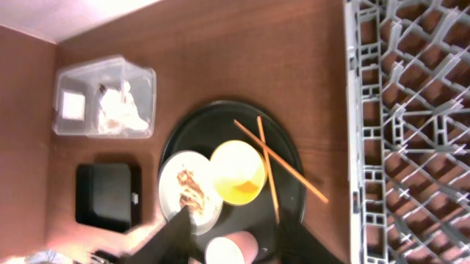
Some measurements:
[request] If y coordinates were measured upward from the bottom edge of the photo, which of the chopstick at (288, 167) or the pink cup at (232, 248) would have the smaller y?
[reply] the pink cup
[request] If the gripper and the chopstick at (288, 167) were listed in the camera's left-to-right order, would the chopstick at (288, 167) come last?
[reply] yes
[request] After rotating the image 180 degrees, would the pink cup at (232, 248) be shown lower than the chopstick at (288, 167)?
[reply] no
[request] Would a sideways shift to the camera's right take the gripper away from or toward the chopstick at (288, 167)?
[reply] toward
